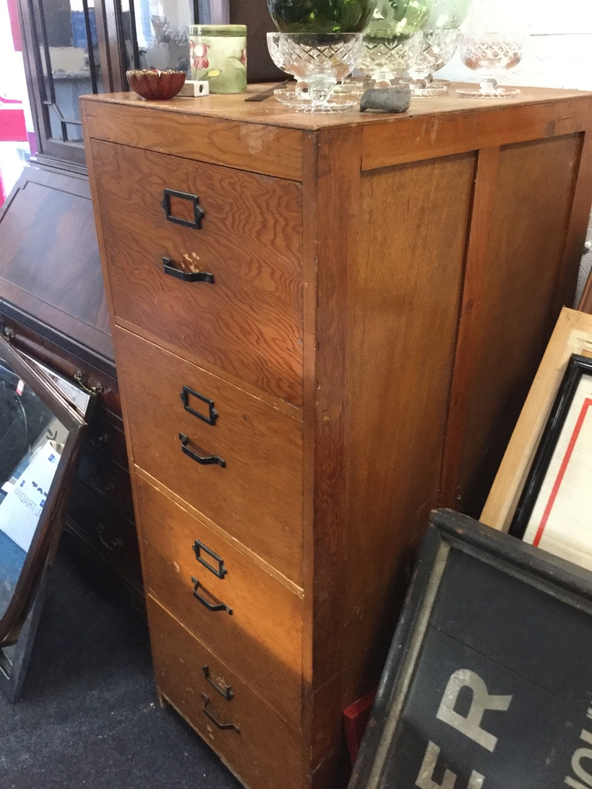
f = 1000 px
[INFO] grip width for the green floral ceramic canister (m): 0.11
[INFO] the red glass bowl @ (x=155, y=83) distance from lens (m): 1.85
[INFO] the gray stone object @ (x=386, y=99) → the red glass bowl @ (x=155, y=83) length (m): 0.46
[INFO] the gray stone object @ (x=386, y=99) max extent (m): 0.08
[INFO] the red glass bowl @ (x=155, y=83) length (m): 0.10
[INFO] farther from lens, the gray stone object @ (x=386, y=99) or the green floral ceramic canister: green floral ceramic canister
